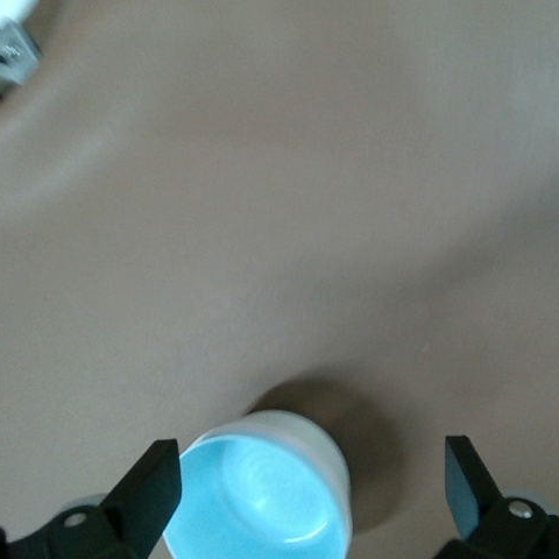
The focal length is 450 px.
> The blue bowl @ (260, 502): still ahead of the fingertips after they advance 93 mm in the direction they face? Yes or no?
Yes.
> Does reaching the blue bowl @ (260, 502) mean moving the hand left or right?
left
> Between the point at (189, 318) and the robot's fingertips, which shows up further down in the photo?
The robot's fingertips.
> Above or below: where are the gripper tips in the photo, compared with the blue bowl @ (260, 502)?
Above.
